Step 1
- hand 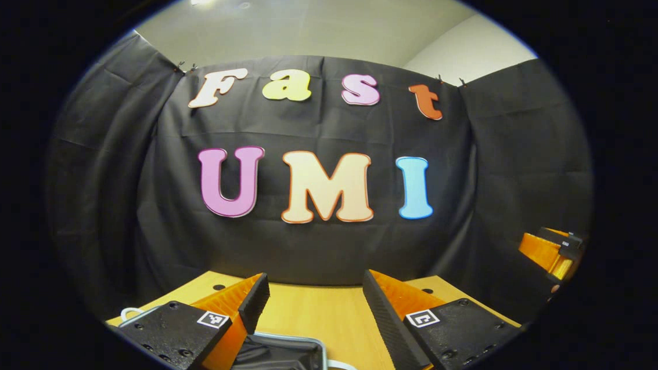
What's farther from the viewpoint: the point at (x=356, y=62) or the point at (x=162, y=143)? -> the point at (x=356, y=62)
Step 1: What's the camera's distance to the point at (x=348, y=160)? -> 27.0in
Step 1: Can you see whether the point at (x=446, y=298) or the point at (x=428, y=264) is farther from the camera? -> the point at (x=428, y=264)
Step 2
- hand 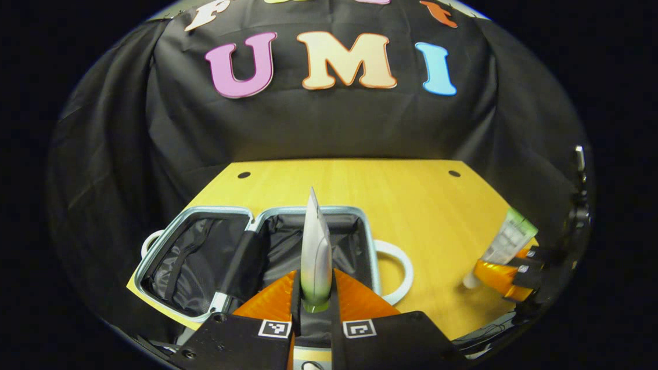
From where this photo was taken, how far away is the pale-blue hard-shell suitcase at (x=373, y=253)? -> 10.3in
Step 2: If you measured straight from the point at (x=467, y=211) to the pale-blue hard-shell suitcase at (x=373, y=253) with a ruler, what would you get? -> 15.8in
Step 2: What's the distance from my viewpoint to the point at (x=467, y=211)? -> 17.6in
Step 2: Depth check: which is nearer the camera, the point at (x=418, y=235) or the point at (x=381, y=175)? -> the point at (x=418, y=235)
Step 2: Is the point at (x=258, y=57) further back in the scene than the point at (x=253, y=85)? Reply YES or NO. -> NO
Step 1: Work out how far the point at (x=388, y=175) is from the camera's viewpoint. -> 27.8in
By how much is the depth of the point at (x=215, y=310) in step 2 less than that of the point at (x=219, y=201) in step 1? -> 19.1in
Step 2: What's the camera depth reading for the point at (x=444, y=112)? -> 23.9in
